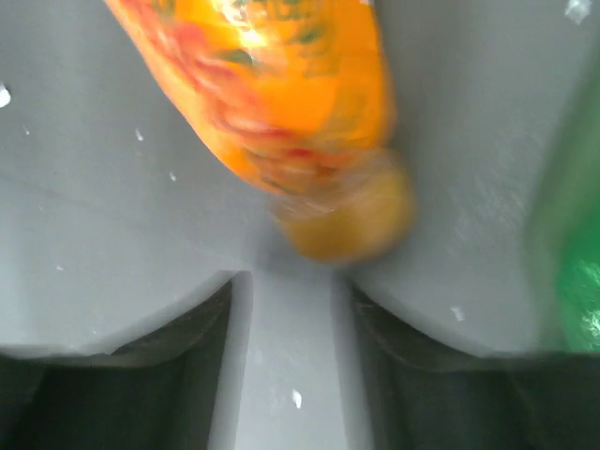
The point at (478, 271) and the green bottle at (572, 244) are 3.1 centimetres apart.
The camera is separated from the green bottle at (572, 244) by 12.0 centimetres.
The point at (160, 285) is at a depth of 17.8 centimetres.
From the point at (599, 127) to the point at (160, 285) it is 18.3 centimetres.
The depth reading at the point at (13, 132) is 16.8 centimetres.
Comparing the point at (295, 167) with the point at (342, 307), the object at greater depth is the point at (342, 307).
